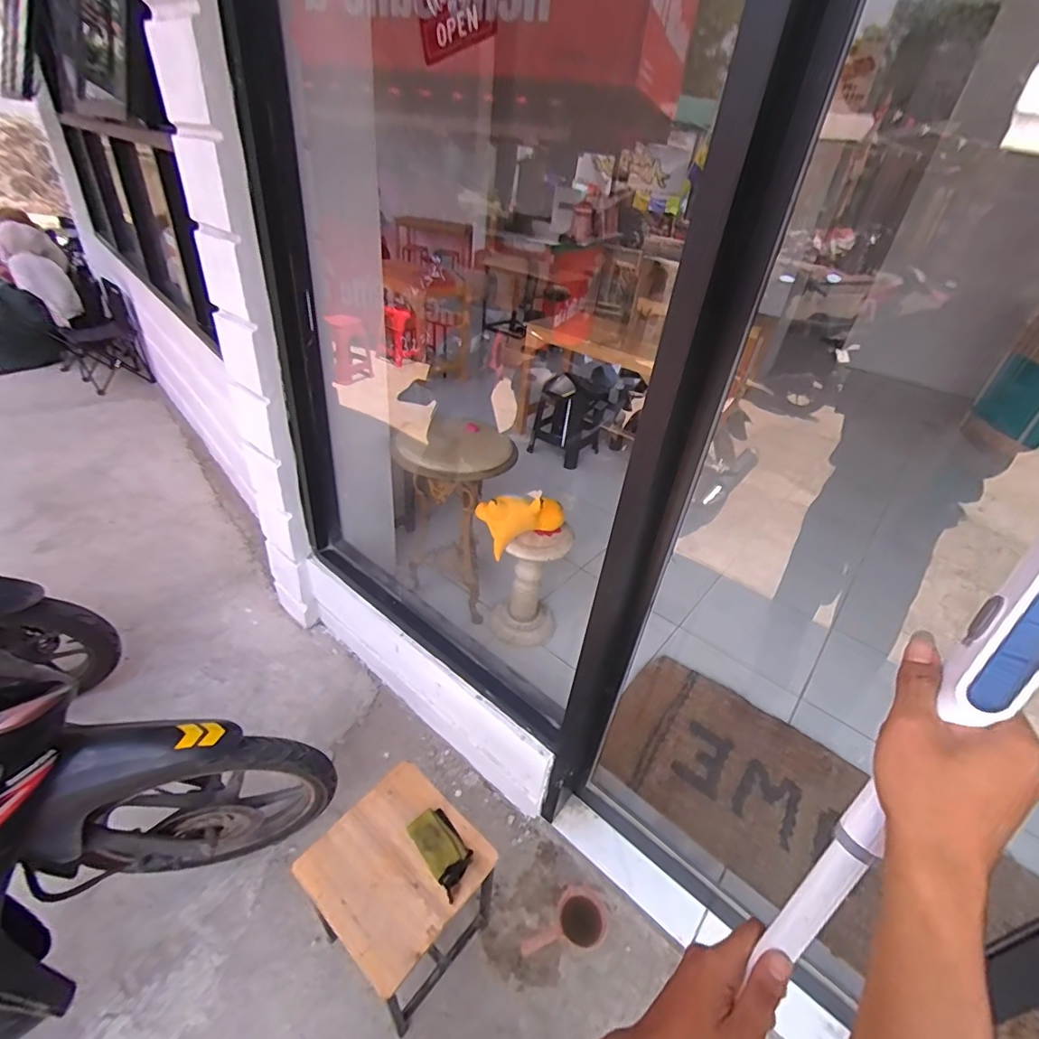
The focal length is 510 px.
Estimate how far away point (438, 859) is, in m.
0.979
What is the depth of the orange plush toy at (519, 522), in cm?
168.7
